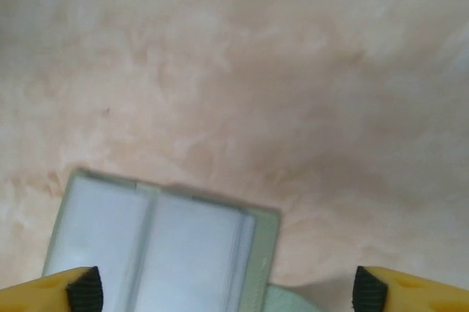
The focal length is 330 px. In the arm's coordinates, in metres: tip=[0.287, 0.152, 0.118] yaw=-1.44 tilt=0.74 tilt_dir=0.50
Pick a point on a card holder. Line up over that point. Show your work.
Card holder: pixel (159, 265)
Where the gripper would land: (285, 257)
Error right in the picture ≈ -0.079 m
Error up in the picture ≈ -0.006 m
Picture right, in the arm's axes = (cos(yaw), sin(yaw)) = (cos(-1.44), sin(-1.44)) = (0.130, -0.991)
Picture up, in the arm's axes = (-sin(yaw), cos(yaw)) = (0.991, 0.130)
Move = error right · picture right + error up · picture up = -0.079 · (0.130, -0.991) + (-0.006) · (0.991, 0.130) = (-0.016, 0.078) m
New position = tip + move = (0.287, 0.152) + (-0.016, 0.078) = (0.271, 0.230) m
Length of the move = √((-0.016)² + 0.078²) = 0.080 m
Lined up before moving (within 0.02 m)? 0.080 ≥ 0.02, so no
